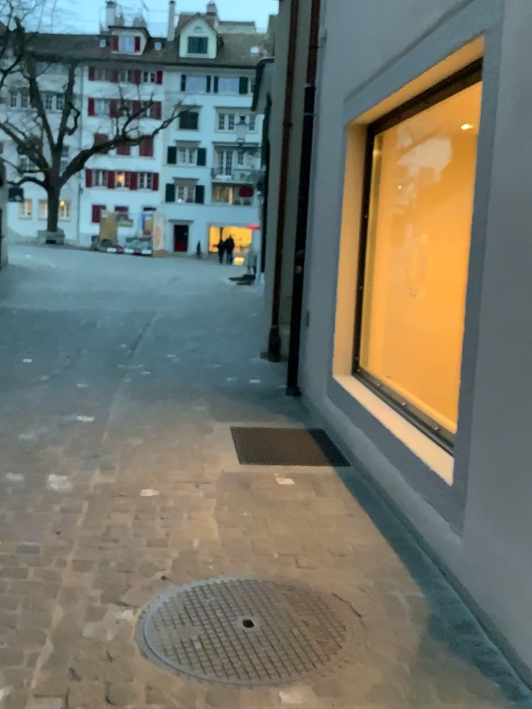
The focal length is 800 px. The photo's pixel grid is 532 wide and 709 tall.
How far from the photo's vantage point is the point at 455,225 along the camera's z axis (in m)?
3.75

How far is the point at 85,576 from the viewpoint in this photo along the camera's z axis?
9.80 feet

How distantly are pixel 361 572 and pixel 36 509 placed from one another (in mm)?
1467

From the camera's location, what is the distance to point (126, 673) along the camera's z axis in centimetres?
239

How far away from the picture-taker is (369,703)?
2.30 meters

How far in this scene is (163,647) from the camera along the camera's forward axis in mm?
2538

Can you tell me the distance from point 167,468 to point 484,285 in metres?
2.23

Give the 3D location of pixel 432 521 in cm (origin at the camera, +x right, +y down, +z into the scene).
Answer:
(66, 65, 324)

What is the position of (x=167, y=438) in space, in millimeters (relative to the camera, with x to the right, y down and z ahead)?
(-603, 512, 4941)

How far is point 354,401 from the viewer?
15.2 feet

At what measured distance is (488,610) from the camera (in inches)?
105

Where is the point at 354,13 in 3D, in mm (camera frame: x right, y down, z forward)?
(549, -2117, 4858)

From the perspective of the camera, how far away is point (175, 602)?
9.26 ft

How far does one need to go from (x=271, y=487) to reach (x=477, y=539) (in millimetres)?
1528

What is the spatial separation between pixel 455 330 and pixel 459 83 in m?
1.13

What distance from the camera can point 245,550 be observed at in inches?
130

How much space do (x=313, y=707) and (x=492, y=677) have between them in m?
0.56

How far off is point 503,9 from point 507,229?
29.0 inches
